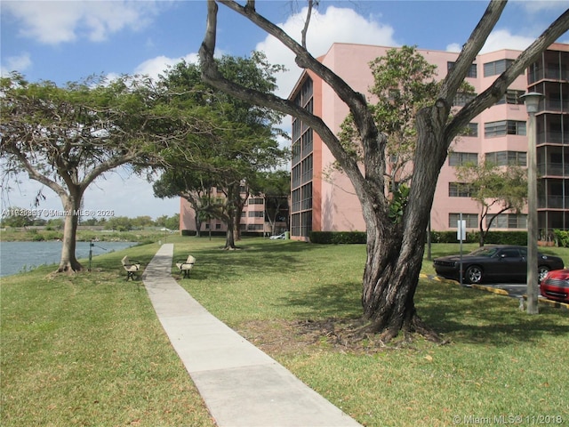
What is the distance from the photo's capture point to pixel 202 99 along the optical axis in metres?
26.2

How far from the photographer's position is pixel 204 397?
4961 millimetres

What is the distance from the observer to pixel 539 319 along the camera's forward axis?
9.60 m

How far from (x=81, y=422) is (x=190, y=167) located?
14310 millimetres

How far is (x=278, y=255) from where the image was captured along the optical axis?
90.6 ft

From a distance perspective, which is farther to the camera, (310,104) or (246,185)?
(310,104)

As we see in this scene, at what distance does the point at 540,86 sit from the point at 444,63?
29.0 ft

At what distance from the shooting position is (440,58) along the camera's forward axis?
119ft

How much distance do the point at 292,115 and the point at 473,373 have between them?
15.9ft

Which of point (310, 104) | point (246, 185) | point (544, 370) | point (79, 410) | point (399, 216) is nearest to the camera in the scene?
point (79, 410)

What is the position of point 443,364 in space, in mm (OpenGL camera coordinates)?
(2097, -1991, -6102)

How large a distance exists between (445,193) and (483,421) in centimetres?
3541

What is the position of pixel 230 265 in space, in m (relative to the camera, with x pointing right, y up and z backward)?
(-2.51, -2.43, -21.55)

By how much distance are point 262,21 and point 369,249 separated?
170 inches

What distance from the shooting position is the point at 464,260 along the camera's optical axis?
1578 centimetres

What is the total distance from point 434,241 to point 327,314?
91.4 feet

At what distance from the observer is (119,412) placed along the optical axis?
4.59 metres

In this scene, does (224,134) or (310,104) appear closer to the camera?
(224,134)

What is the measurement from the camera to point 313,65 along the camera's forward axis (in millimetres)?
8188

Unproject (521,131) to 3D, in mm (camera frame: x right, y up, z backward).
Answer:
(19513, 6773, -38031)

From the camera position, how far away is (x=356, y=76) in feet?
117

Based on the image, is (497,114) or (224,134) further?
(497,114)

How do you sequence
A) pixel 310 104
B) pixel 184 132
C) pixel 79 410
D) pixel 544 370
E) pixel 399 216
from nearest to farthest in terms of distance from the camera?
pixel 79 410 → pixel 544 370 → pixel 399 216 → pixel 184 132 → pixel 310 104
